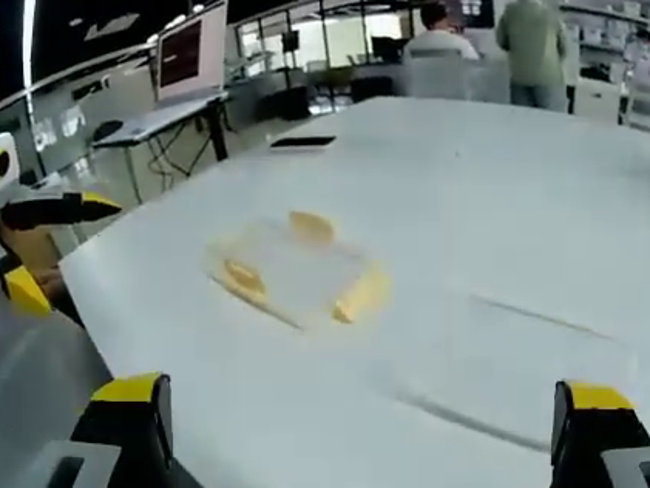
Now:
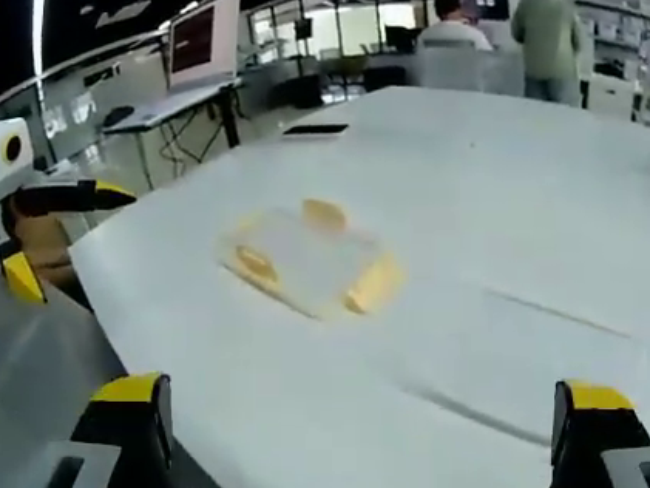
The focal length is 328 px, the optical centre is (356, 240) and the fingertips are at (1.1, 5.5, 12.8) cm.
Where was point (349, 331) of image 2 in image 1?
[338, 341]
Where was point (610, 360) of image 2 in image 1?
[598, 362]
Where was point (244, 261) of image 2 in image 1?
[232, 274]
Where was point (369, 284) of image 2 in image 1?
[357, 294]
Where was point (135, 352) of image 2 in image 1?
[126, 363]
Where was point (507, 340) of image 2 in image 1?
[495, 346]
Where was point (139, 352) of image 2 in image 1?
[130, 363]
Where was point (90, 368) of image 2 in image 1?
[81, 381]
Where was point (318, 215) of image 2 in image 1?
[306, 227]
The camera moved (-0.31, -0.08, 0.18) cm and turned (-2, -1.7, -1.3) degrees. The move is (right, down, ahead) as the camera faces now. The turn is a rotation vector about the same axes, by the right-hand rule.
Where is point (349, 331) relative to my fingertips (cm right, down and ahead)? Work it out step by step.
Match in image 1: (338, 341)
Lens distortion: small
With the camera's turn undone = (338, 341) rotated by (2, 1.7, 1.3) degrees = (346, 328)
Shift in x = 346 - 349 = -3 px, too small to triangulate
Depth by eye ≈ 24.2 cm
Right of the camera ≈ -0.5 cm
Down from the camera ≈ 6.9 cm
Offset = (right, down, depth) - fingertips = (-0.5, 6.9, 24.2) - (1.1, 5.5, 12.8) = (-1.6, 1.4, 11.4) cm
Between the fingers? no
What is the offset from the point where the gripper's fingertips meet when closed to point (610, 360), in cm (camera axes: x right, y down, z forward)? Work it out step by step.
Match in image 1: (598, 362)
Lens distortion: too large to triangulate
Depth by eye ≈ 17.6 cm
Right of the camera ≈ 18.8 cm
Down from the camera ≈ 8.9 cm
Offset = (right, down, depth) - fingertips = (18.8, 8.9, 17.6) - (1.1, 5.5, 12.8) = (17.7, 3.4, 4.8) cm
Between the fingers? no
